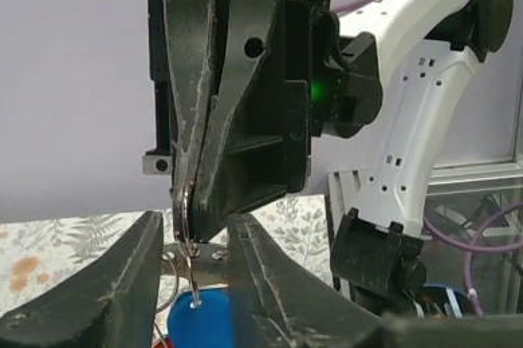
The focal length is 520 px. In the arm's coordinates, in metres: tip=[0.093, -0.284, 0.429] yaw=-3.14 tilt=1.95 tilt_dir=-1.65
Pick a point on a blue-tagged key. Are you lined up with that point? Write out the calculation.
Blue-tagged key: pixel (208, 345)
Where the gripper would land if it went straight down: (203, 274)
Offset right in the image ≈ -0.001 m
Offset up in the image ≈ -0.015 m
Image right, in the arm's axes = (cos(yaw), sin(yaw)) = (cos(-3.14), sin(-3.14)) = (-1.000, -0.002)
Image up, in the arm's axes = (-sin(yaw), cos(yaw)) = (0.002, -1.000)
Move = offset right × image right + offset up × image up = -0.001 × (-1.000, -0.002) + (-0.015) × (0.002, -1.000) = (0.001, 0.015) m
Goal = tip + move = (0.093, -0.284) + (0.001, 0.015) = (0.094, -0.269) m
Distance to move = √(0.001² + 0.015²) = 0.015 m
Lined up (within 0.02 m)? 0.015 < 0.02, so yes
